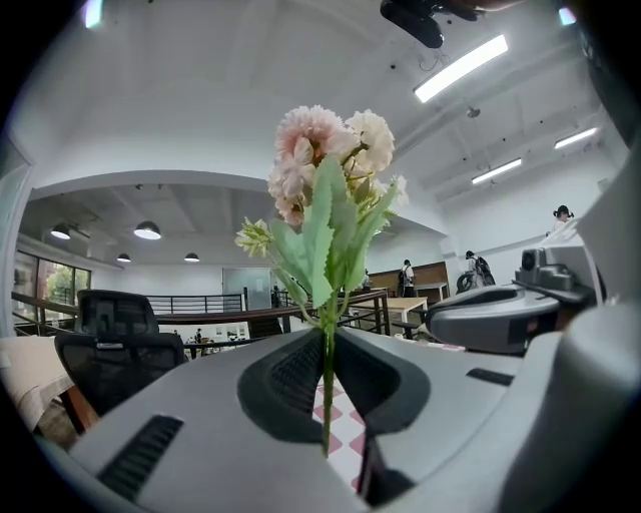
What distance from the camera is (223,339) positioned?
4.948 metres

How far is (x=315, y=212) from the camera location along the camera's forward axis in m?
0.102

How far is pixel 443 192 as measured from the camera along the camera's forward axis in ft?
11.713

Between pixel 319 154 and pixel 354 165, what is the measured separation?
2.8cm

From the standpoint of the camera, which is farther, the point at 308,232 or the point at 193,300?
the point at 193,300

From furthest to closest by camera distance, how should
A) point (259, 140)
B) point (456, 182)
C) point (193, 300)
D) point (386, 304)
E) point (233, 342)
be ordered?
point (193, 300)
point (456, 182)
point (386, 304)
point (259, 140)
point (233, 342)

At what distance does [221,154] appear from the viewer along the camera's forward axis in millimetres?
1124

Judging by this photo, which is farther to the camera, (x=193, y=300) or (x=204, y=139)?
(x=193, y=300)

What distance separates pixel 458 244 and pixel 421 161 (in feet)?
8.921

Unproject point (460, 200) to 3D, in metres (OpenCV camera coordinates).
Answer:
(4.059, -1.607, 3.415)

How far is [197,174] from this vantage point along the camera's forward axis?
1.016 m

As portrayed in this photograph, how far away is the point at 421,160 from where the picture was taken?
8.516 feet

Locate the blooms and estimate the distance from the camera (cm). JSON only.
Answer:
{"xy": [310, 130], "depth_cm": 10.2}

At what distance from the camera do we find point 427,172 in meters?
2.928

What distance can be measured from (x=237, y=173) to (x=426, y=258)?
535.4cm

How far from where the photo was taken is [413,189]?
2988mm

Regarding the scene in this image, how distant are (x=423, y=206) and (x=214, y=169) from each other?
3866mm

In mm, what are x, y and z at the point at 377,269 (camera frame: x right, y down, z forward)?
(2188, 554, 5868)
